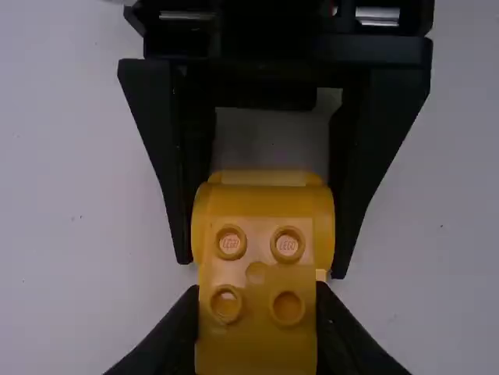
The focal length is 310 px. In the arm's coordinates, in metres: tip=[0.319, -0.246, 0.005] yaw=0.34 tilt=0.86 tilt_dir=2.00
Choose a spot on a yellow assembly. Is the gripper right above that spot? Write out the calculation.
Yellow assembly: pixel (257, 269)
Where the gripper would land: (257, 301)
Offset right in the picture ≈ 0.001 m
Offset up in the picture ≈ 0.008 m
Picture right, in the arm's axes = (cos(yaw), sin(yaw)) = (cos(0.34), sin(0.34)) = (0.943, 0.333)
Picture up, in the arm's axes = (-sin(yaw), cos(yaw)) = (-0.333, 0.943)
Move = offset right × picture right + offset up × picture up = 0.001 × (0.943, 0.333) + 0.008 × (-0.333, 0.943) = (-0.002, 0.008) m
Target = tip + move = (0.319, -0.246) + (-0.002, 0.008) = (0.317, -0.238) m
Length of the move = √((-0.002)² + 0.008²) = 0.008 m
Lined up (within 0.02 m)? 0.008 < 0.02, so yes
